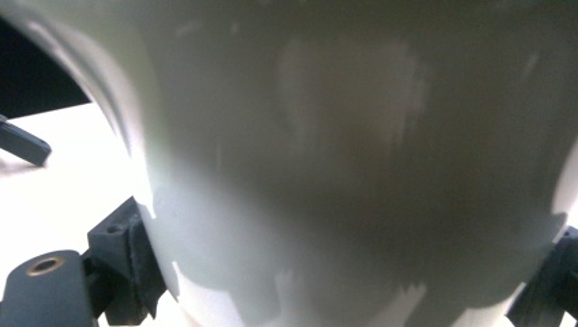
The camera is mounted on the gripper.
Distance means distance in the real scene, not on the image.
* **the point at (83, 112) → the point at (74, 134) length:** 7.7 cm
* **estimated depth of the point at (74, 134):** 34.1 cm
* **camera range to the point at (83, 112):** 40.1 cm
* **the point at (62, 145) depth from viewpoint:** 31.6 cm
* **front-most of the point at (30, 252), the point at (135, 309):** the point at (135, 309)
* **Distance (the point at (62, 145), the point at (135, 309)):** 32.8 cm
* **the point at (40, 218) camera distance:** 21.3 cm
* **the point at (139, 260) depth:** 6.7 cm
